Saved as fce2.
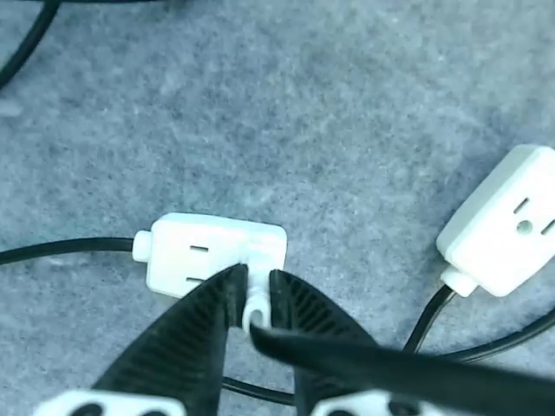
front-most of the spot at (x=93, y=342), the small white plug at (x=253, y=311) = The small white plug at (x=253, y=311)
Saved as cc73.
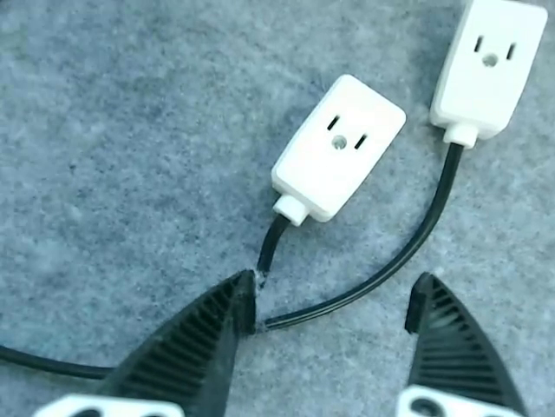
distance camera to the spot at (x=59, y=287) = 5.6 inches
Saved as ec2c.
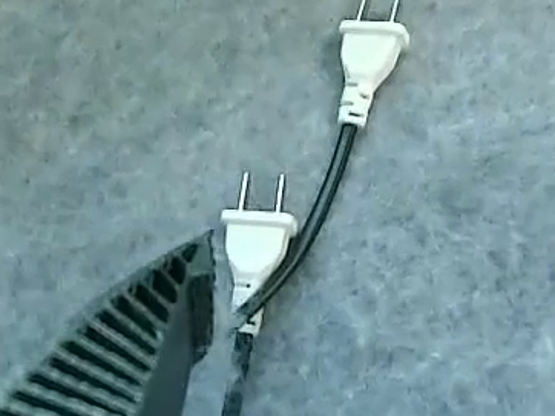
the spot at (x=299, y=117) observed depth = 10.7 inches
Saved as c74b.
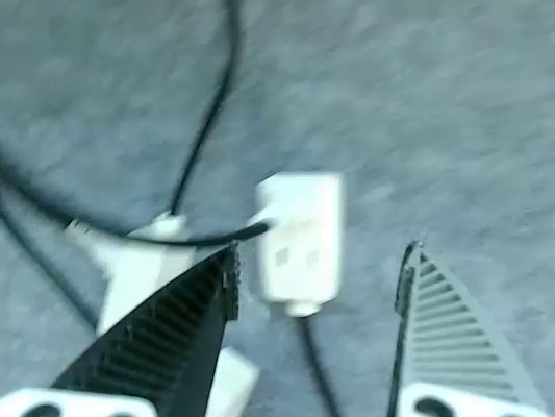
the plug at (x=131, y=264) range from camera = 7.8 inches
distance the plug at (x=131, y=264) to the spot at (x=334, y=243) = 3.4 inches
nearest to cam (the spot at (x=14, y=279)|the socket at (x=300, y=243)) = The socket at (x=300, y=243)
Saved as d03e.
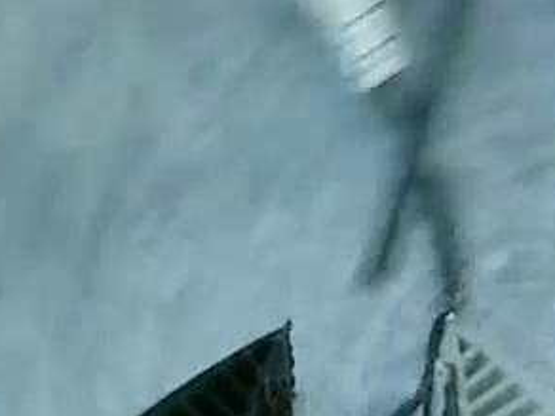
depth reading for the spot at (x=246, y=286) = 8.4 inches
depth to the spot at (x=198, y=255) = 8.3 inches
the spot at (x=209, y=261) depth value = 8.3 inches
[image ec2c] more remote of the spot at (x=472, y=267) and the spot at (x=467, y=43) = The spot at (x=467, y=43)
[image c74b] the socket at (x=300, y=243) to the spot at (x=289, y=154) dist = 1.7 inches
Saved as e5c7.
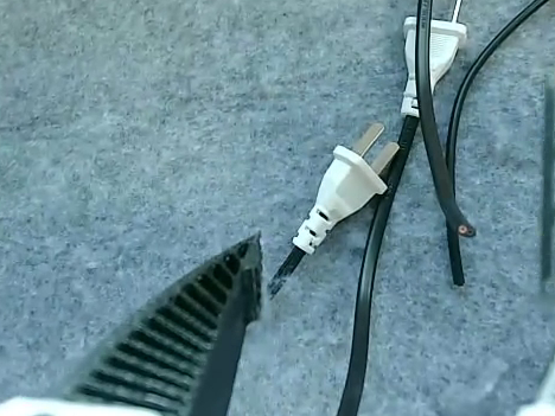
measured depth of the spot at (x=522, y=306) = 7.9 inches
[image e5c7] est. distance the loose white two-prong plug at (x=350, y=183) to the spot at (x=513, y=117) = 3.0 inches
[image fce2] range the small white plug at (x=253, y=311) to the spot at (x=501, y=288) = 3.3 inches
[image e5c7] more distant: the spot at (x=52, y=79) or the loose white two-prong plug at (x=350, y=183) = The spot at (x=52, y=79)
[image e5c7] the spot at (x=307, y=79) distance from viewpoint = 9.7 inches
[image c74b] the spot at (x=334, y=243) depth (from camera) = 7.8 inches
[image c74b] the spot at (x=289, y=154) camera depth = 8.4 inches
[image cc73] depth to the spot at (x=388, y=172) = 6.4 inches
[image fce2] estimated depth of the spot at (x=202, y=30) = 4.8 inches
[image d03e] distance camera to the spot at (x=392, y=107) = 7.6 inches
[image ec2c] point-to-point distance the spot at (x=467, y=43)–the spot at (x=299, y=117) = 2.8 inches
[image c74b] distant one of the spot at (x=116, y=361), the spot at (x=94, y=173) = The spot at (x=94, y=173)
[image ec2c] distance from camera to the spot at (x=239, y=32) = 11.6 inches
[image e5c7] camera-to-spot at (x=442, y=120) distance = 9.2 inches
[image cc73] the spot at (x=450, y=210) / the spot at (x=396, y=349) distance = 2.4 inches
